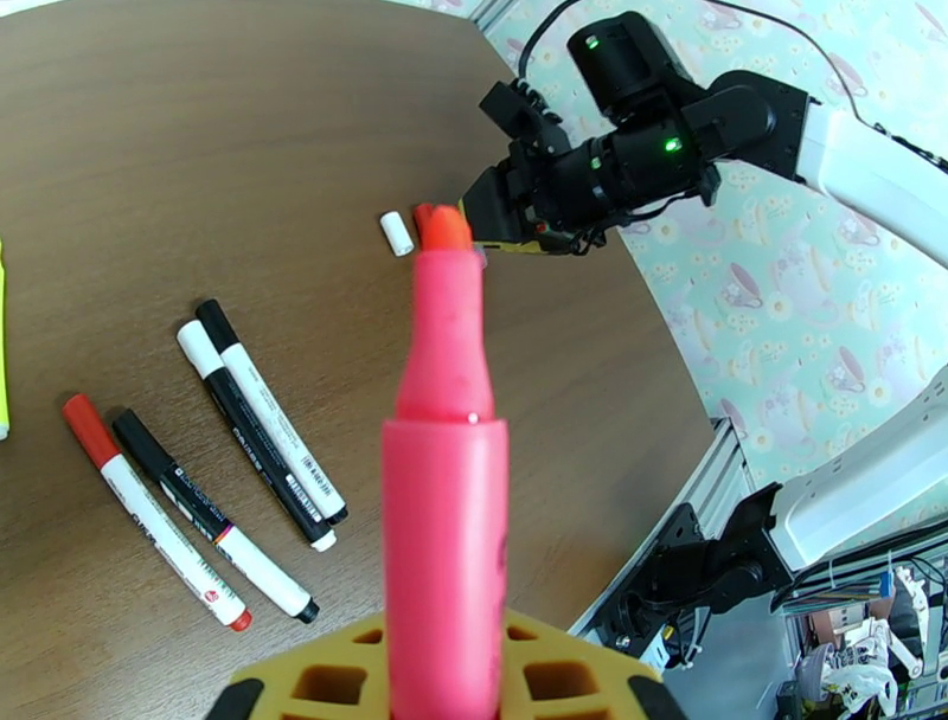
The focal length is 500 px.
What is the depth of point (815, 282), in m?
0.489
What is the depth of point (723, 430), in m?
0.599
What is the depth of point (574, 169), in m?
0.309
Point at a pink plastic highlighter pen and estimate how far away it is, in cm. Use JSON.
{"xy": [446, 463], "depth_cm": 5.0}
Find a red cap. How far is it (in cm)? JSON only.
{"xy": [81, 413], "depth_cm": 19.3}
